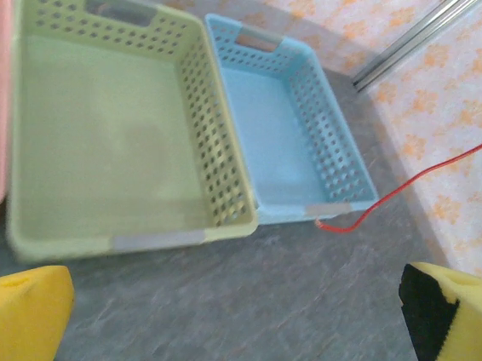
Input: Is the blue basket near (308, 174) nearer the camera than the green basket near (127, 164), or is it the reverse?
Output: green basket
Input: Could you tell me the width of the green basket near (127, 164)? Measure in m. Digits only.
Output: 0.21
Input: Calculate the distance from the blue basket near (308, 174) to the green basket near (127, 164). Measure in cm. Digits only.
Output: 28
